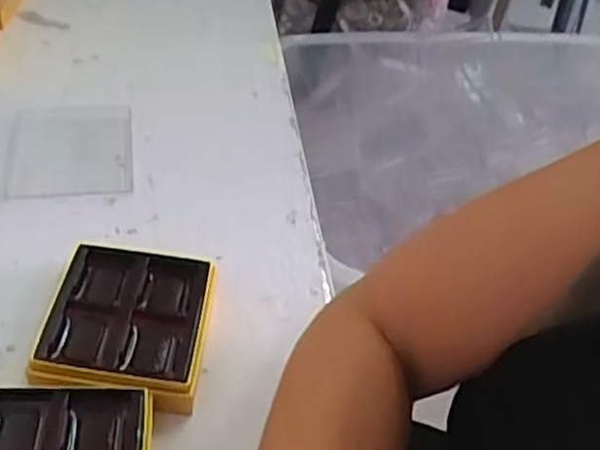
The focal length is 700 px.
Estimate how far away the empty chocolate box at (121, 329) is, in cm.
43.5
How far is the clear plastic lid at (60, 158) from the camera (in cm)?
58.1
